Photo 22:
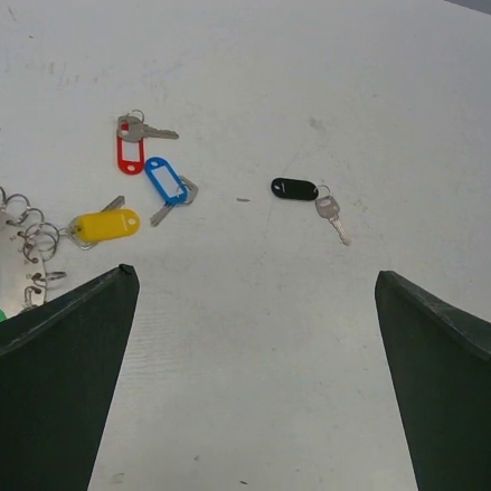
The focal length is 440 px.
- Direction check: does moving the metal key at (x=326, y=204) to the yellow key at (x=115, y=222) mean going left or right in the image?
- Left
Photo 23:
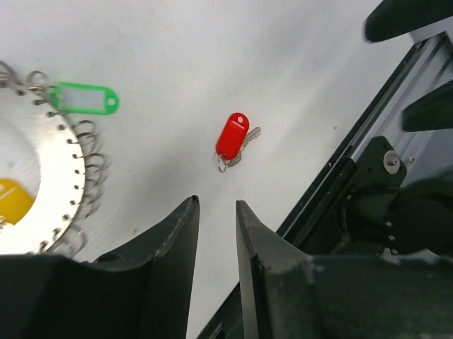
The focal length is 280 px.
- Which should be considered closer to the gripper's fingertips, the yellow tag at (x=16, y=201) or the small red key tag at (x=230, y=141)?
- The small red key tag
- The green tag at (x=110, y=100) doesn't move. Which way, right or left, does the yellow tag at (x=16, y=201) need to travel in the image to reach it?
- Right
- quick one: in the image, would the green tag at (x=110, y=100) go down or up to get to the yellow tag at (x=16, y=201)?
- Down
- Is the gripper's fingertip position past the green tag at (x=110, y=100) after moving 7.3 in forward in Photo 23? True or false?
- True
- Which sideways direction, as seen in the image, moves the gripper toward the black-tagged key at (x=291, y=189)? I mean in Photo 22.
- Right
